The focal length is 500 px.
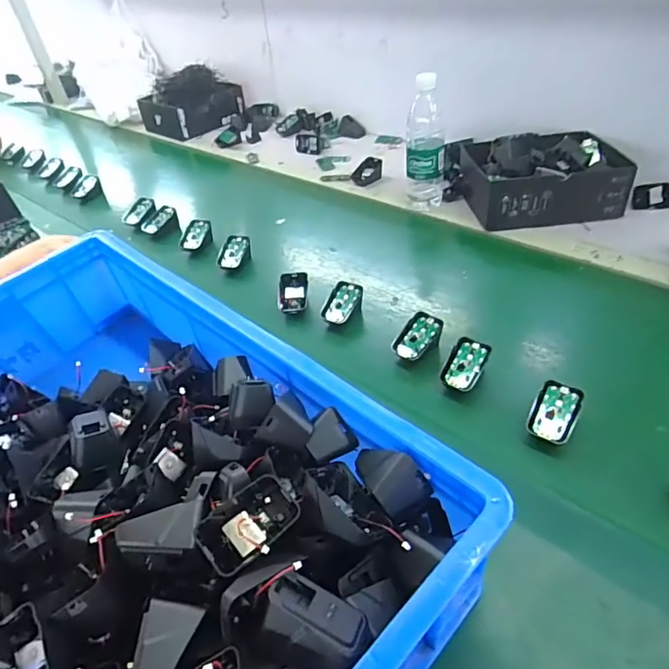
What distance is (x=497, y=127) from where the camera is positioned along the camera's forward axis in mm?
1122

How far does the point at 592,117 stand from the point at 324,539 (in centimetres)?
92.7

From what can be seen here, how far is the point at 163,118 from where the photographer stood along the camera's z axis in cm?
138.8

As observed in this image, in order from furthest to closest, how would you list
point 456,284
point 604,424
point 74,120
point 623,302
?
point 74,120, point 456,284, point 604,424, point 623,302

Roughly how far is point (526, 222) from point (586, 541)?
55.8 cm

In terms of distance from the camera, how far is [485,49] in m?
1.047

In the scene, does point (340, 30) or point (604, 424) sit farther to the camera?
point (340, 30)

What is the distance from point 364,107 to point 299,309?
32.84 inches

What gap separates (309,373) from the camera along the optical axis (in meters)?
0.454

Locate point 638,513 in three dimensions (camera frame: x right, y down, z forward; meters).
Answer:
(0.284, 0.167, 0.463)

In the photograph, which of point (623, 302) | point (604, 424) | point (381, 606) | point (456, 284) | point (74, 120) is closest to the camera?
point (381, 606)

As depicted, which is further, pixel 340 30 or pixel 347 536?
pixel 340 30

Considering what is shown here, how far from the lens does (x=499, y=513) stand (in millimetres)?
334

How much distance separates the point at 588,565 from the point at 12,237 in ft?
3.776

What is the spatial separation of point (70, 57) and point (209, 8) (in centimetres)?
80.0

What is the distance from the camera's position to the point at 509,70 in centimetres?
103.8

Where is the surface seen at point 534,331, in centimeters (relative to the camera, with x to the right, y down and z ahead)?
(36.6, -0.5, 91.1)

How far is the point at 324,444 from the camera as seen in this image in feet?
1.400

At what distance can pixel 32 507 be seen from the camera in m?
0.470

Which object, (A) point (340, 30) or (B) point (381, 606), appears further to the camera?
(A) point (340, 30)

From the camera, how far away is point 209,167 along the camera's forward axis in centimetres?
141.2

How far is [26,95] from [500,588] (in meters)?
2.373

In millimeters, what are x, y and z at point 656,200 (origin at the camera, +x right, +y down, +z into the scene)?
(558, -231, 861)
